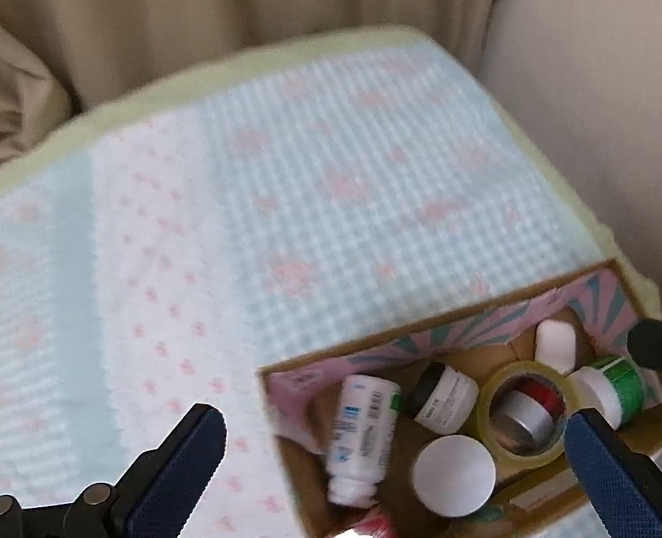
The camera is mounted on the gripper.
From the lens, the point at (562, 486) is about 24 cm away.
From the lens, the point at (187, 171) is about 48 cm away.
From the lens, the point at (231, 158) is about 48 cm away.
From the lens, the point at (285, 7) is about 64 cm away.
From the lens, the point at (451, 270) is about 40 cm away.
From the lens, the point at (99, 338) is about 39 cm away.
